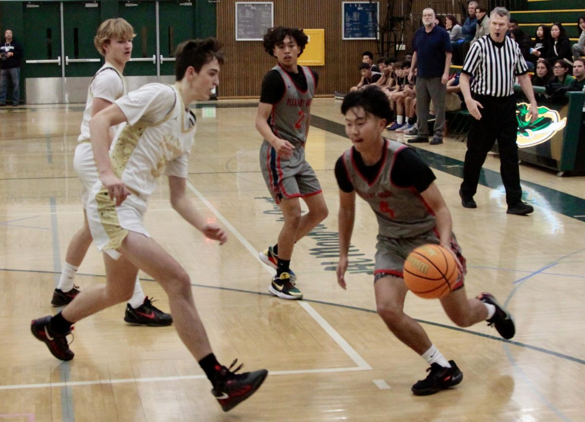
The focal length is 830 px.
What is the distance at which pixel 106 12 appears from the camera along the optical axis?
21062 millimetres

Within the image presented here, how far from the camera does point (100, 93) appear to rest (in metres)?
4.65

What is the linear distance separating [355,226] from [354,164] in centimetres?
350

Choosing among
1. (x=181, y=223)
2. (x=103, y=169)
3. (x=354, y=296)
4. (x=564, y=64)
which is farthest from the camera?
(x=564, y=64)

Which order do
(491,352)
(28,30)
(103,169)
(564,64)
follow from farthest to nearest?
(28,30) > (564,64) > (491,352) > (103,169)

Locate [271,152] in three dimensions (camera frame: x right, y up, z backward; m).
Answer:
(-0.14, 0.39, -5.45)

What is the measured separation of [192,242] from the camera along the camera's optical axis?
6.92 meters

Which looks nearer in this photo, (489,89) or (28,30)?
(489,89)

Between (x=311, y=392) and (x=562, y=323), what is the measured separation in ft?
5.92

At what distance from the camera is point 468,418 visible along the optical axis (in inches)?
143

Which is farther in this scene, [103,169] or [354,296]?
[354,296]

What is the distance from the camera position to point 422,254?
3697mm

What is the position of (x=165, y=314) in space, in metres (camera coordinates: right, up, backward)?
(-0.76, -0.62, -4.91)

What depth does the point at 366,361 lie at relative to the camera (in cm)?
428

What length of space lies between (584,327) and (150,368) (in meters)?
2.49

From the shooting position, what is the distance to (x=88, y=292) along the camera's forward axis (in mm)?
4094

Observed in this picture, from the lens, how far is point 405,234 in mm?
3988

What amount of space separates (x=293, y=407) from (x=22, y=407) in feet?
3.99

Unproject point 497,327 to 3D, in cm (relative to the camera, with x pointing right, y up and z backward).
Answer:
(110, -62, -443)

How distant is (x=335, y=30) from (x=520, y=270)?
17.2 metres

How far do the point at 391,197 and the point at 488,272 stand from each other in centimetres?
236

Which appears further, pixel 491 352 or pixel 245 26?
pixel 245 26

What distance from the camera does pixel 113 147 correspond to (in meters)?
3.71
